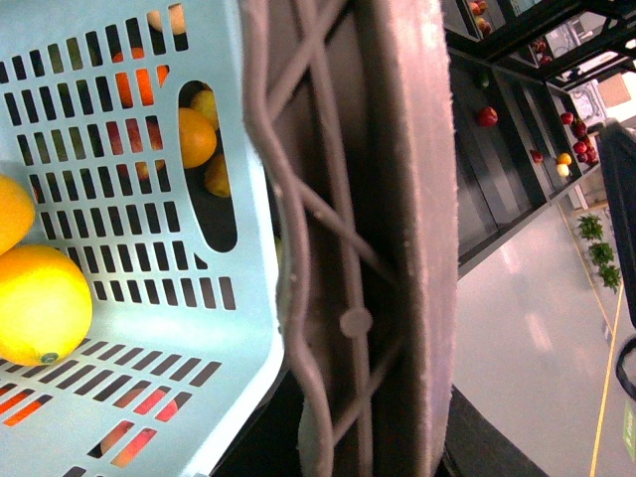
Straight-line distance, the point at (455, 455) to the point at (188, 60)?
[A] 0.136 meters
[B] 0.083 meters
[C] 0.222 meters
[D] 0.051 meters
-> C
What's the straight distance from the point at (126, 111) over to the point at (38, 19)?
[A] 0.079 meters
[B] 0.056 meters
[C] 0.112 meters
-> A
Give me the range from the camera to the point at (455, 455).
[A] 0.064 meters
[B] 0.103 meters
-> A
Which is closer: the point at (111, 236), the point at (250, 201)?
[A] the point at (111, 236)
[B] the point at (250, 201)
-> B
